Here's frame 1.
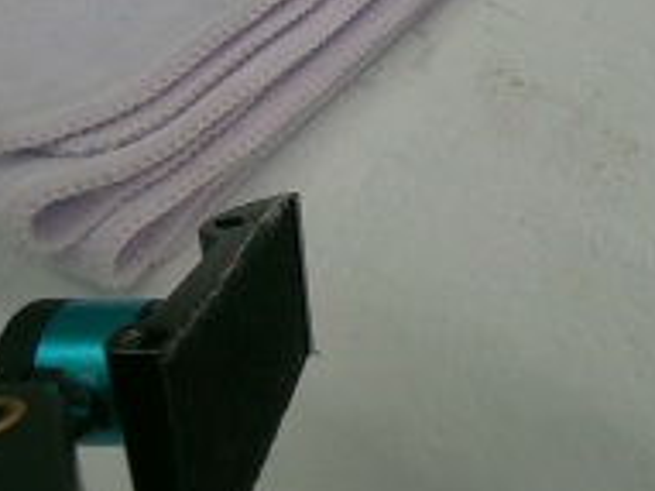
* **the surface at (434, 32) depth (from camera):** 20 cm.
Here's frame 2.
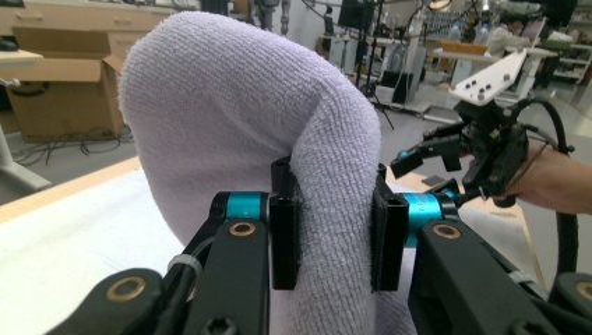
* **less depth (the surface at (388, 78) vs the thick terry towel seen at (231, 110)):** The thick terry towel seen at (231, 110).
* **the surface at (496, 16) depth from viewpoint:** 343 cm.
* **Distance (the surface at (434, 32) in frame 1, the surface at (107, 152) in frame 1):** 9 cm.
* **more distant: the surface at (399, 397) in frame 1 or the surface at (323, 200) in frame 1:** The surface at (323, 200) in frame 1.
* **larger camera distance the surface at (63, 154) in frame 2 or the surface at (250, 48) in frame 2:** The surface at (63, 154) in frame 2.
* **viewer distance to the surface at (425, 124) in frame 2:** 301 cm.
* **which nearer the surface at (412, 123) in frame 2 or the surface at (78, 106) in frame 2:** The surface at (78, 106) in frame 2.
